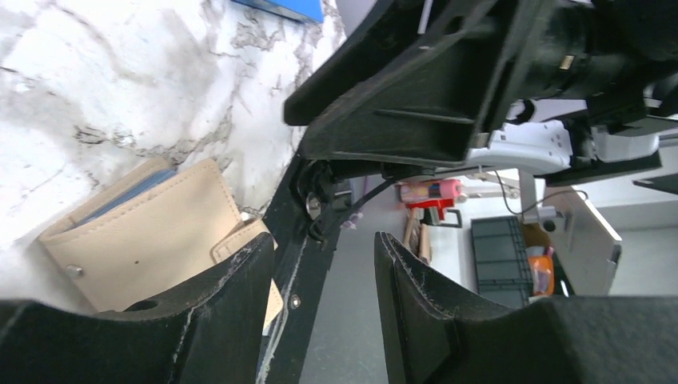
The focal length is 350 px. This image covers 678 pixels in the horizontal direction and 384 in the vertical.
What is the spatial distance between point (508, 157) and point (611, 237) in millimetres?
310

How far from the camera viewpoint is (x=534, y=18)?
0.471ft

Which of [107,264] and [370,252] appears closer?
[107,264]

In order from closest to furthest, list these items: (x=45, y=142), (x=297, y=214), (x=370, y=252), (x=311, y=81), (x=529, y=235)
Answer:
(x=45, y=142)
(x=311, y=81)
(x=297, y=214)
(x=370, y=252)
(x=529, y=235)

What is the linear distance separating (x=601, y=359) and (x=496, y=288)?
103.11 inches

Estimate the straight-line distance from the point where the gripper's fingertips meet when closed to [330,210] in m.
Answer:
0.241

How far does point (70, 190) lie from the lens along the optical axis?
0.147 metres

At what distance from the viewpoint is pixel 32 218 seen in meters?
0.133

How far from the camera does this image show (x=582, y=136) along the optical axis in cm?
44.5

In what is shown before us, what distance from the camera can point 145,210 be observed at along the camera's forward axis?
0.149 m

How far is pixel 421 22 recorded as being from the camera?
7.22 inches

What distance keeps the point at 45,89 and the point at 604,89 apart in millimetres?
298

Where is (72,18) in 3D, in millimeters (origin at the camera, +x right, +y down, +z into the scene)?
(-123, -81, 156)

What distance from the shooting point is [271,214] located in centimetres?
29.5

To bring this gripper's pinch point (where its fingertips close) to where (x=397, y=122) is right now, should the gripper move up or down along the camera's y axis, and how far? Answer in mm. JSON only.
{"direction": "up", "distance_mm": 53}

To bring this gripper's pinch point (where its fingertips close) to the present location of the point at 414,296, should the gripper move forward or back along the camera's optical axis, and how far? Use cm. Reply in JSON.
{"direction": "back", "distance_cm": 7.0}

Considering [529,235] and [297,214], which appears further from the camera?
[529,235]

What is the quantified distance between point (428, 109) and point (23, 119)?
16.8cm

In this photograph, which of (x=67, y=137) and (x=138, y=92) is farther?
(x=138, y=92)

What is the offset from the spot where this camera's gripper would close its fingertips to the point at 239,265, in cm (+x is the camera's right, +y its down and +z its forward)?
(-2.3, 0.2, -4.6)

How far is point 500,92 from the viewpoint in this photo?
0.537 feet

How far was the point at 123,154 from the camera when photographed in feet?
0.563

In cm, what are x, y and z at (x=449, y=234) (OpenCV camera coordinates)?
(84.9, 29.9, 274.0)

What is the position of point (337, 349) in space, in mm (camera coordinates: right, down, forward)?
(-6, 169, 381)

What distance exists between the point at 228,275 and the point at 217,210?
9.8 centimetres

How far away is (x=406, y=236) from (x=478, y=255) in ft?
6.396

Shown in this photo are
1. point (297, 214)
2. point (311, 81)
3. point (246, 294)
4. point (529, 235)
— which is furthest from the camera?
point (529, 235)
